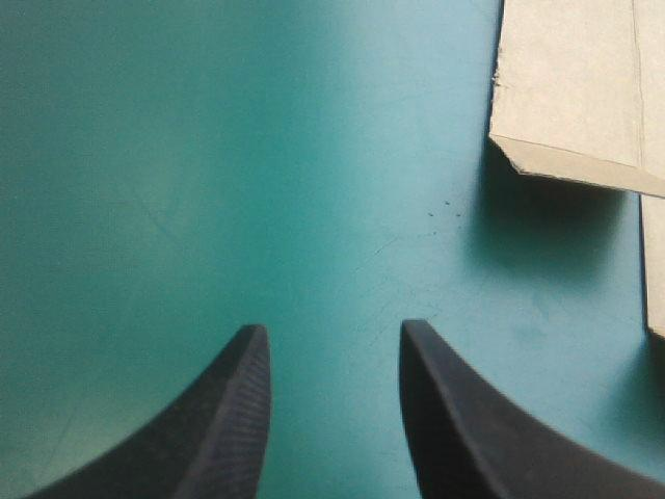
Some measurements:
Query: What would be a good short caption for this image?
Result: Gripper above a teal surface near cardboard
Query: The box at pixel (570, 94) and the surface at (561, 250): which one is nearer to the camera?
Result: the surface at (561, 250)
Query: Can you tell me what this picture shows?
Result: Two dark gripper fingers reach over a scuffed teal surface, with part of an open brown cardboard object at the upper right.
Query: How far is the surface at (364, 449) from where the picture was taken?
Result: 9.7 inches
Query: Distance of the surface at (352, 439) relative to the box at pixel (570, 94)?
Result: 10.1 inches
Query: How far from the camera would you say the surface at (426, 366) is?
Result: 3.7 inches
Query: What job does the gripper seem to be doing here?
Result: It is held open and empty over the surface near some cardboard, but the exact task isn't clear.
